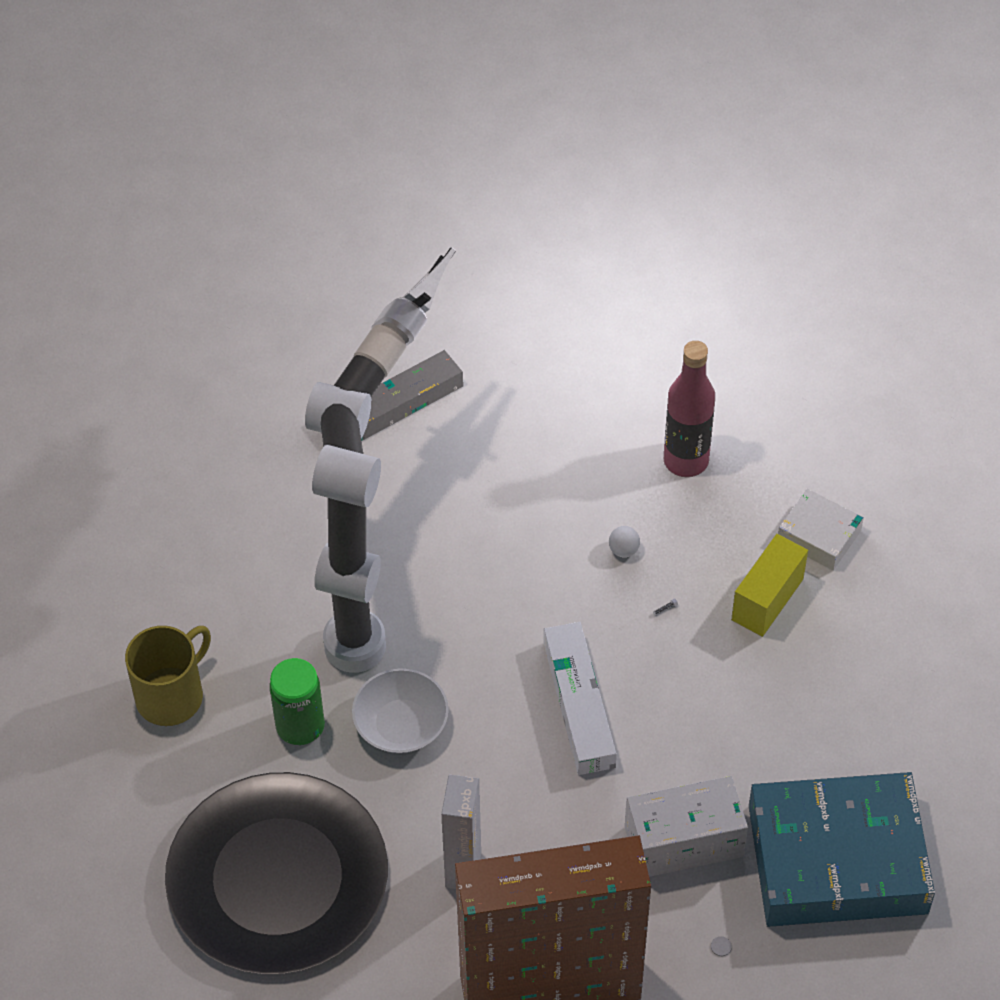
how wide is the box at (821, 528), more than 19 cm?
Nope.
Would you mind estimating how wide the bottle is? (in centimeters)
Around 6 cm.
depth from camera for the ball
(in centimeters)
Around 331 cm.
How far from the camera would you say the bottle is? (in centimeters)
Around 330 cm.
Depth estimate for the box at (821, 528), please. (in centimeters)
Around 333 cm.
